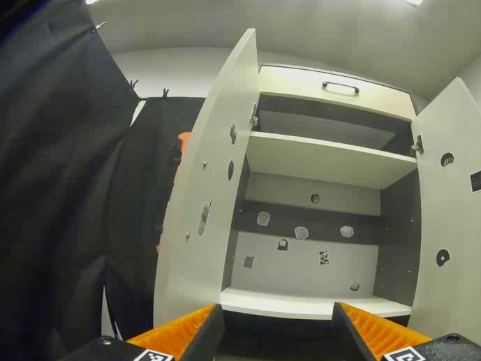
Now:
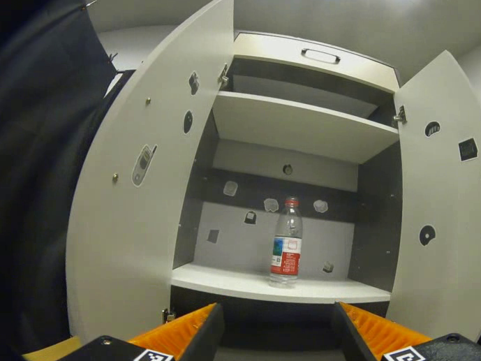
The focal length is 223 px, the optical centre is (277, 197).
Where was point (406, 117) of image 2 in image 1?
[423, 147]
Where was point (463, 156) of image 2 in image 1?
[474, 187]
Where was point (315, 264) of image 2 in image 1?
[342, 284]
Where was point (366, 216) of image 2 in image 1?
[389, 239]
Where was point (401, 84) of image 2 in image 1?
[417, 111]
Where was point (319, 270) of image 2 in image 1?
[346, 289]
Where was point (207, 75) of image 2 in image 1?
[242, 120]
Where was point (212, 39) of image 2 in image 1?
[243, 83]
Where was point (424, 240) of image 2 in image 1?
[440, 262]
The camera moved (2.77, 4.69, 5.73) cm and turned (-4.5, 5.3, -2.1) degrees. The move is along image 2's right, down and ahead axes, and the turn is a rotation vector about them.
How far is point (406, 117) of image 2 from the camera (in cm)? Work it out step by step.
Same point in image 1: (423, 147)
Lens distortion: too large to triangulate
Depth by eye ≈ 45.0 cm
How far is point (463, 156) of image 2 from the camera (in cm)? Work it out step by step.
Same point in image 1: (474, 187)
Lens distortion: too large to triangulate
Depth by eye ≈ 27.7 cm
